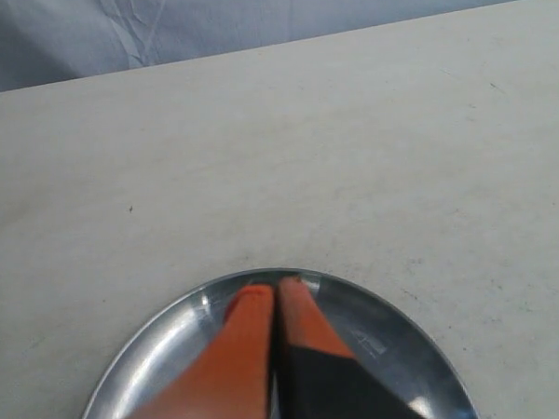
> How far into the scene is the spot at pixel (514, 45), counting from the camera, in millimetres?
589 millimetres
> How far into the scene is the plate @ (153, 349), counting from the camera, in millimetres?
328 millimetres
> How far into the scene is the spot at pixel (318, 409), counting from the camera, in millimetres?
65 millimetres
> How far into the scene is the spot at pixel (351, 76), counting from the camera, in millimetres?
541 millimetres
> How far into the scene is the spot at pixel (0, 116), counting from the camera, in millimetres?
477 millimetres
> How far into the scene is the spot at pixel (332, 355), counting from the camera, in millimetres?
82 millimetres
